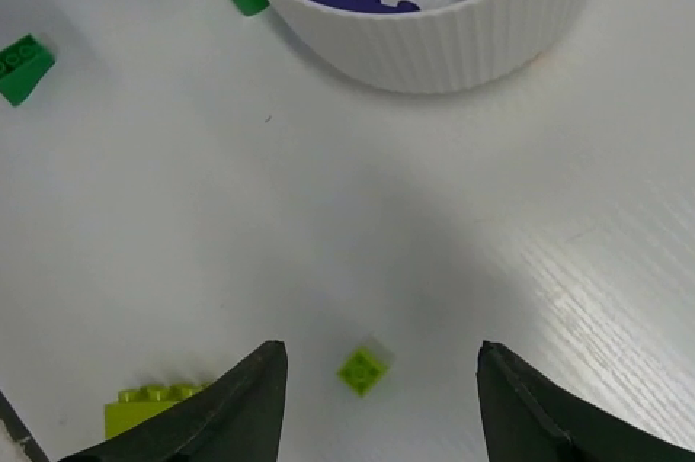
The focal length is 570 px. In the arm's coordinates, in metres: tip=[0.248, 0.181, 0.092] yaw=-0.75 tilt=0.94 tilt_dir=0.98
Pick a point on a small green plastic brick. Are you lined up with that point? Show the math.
Small green plastic brick: at (18, 69)
Going straight down, the gripper lands at: (434, 335)
Offset right in the picture ≈ -0.210 m
Offset up in the picture ≈ 0.135 m
Picture right, in the arm's axes = (cos(yaw), sin(yaw)) = (cos(-0.75), sin(-0.75)) = (0.732, -0.682)
Picture up, in the arm's axes = (-sin(yaw), cos(yaw)) = (0.682, 0.732)
Move = offset right · picture right + offset up · picture up = -0.210 · (0.732, -0.682) + 0.135 · (0.682, 0.732) = (-0.062, 0.242) m
Goal = tip + move = (0.248, 0.181) + (-0.062, 0.242) = (0.186, 0.423) m
Distance to move = √((-0.062)² + 0.242²) = 0.250 m
Lined up (within 0.02 m)? 0.250 ≥ 0.02, so no
